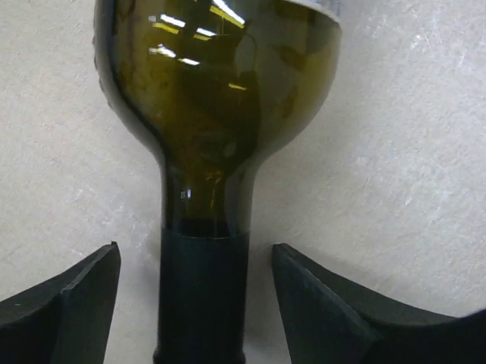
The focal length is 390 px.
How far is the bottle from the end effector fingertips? The separation between the fingertips and the bottle measures 87 mm.
